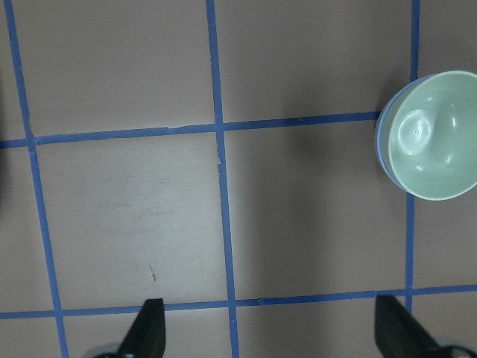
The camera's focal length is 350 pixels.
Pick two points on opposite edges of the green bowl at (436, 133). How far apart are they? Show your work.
True span ≈ 13.0 cm
Edges: (425, 77), (425, 199)
Span in the image = 199 − 77 = 122 px
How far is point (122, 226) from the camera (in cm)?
45.7
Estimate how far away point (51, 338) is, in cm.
48.7
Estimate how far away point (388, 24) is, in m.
0.41
